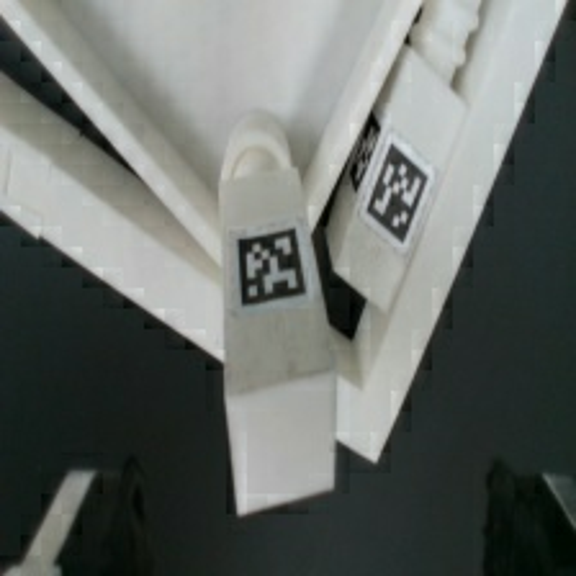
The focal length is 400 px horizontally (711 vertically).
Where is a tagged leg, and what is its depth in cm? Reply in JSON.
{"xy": [279, 322], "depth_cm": 11.8}
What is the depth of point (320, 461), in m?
0.121
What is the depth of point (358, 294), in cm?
22.2
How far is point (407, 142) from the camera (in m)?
0.174
